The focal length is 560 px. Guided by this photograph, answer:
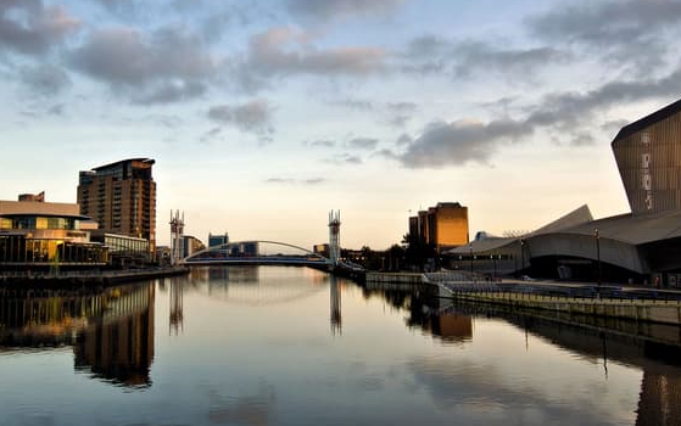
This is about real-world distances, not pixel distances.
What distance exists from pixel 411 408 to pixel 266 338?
24.7 meters

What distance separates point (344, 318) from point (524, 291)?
23.7 meters

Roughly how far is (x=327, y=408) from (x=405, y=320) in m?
37.2

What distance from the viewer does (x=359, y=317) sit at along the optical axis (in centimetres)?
6409

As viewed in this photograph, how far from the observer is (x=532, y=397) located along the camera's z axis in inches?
969

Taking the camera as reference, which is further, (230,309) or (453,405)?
(230,309)

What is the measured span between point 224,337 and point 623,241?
53805 millimetres

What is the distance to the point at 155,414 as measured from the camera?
824 inches

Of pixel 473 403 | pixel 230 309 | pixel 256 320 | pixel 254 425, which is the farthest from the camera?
pixel 230 309

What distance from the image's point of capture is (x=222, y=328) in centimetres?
5286

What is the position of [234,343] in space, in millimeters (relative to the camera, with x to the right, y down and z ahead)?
(-8169, 10117, 42036)

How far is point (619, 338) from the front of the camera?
42372 mm

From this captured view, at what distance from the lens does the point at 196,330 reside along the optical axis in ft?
163

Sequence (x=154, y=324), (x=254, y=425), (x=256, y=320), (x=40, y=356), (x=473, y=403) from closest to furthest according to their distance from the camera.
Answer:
(x=254, y=425) < (x=473, y=403) < (x=40, y=356) < (x=154, y=324) < (x=256, y=320)

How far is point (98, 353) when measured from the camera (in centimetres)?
3490

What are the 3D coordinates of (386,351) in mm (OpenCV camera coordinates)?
(3158, 9662, 38424)

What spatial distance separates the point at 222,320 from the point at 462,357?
3254 cm

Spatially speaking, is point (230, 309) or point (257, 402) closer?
point (257, 402)

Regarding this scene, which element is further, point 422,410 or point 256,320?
point 256,320

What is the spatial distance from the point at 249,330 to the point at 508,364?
26456mm

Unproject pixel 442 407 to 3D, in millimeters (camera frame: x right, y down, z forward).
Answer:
(4160, 8001, 22677)

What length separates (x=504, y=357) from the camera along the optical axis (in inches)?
1391

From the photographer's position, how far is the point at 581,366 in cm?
3209
